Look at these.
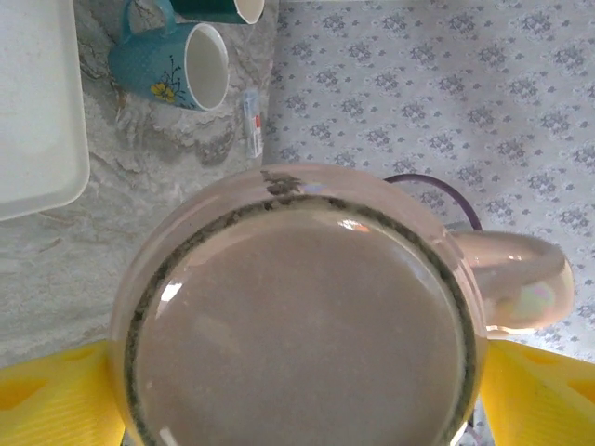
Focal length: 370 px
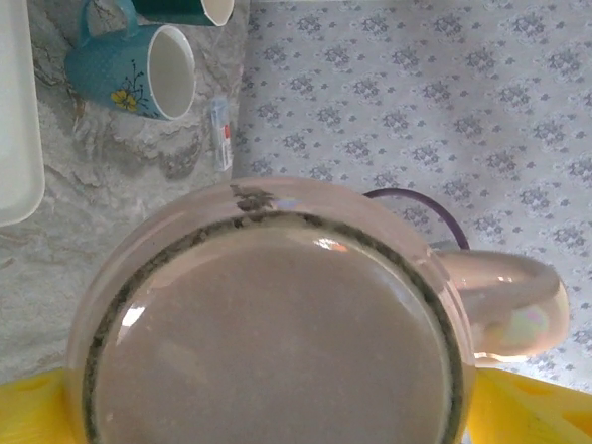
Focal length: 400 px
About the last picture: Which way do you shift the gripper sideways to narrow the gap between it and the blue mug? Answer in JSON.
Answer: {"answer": "left"}
